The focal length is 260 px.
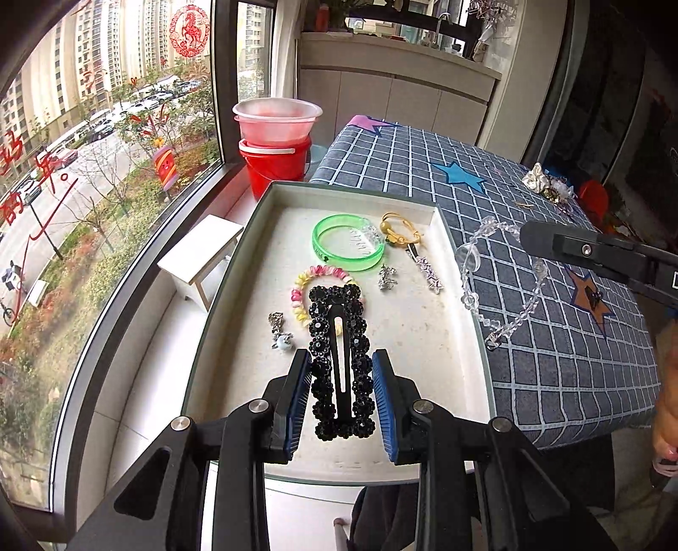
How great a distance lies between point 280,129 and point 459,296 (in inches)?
38.42

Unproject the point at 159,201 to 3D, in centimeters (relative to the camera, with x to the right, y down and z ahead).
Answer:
(-66.4, -32.4, 74.0)

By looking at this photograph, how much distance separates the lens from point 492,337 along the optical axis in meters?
0.23

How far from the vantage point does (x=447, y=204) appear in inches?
14.31

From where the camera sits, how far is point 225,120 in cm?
93.5

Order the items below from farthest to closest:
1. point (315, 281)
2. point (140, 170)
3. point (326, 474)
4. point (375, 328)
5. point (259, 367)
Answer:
point (140, 170) > point (315, 281) > point (375, 328) > point (259, 367) > point (326, 474)

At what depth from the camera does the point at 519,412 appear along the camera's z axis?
0.588 feet

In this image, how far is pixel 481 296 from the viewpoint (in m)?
0.26

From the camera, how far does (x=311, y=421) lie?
164 mm

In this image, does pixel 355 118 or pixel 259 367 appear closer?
pixel 259 367

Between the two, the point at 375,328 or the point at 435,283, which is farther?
the point at 435,283

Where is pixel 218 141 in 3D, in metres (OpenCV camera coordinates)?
(-0.593, -0.712, 1.003)

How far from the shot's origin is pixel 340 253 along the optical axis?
265mm

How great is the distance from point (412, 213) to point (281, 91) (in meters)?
1.36

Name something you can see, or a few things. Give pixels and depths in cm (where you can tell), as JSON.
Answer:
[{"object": "strand", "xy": [500, 276]}, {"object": "shallow tray", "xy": [428, 339], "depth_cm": 21.4}, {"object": "checked blue tablecloth", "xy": [551, 339], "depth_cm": 23.1}]

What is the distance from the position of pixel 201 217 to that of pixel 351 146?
0.77m

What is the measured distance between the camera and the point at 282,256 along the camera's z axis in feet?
0.84

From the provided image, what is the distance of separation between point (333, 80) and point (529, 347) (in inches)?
60.70
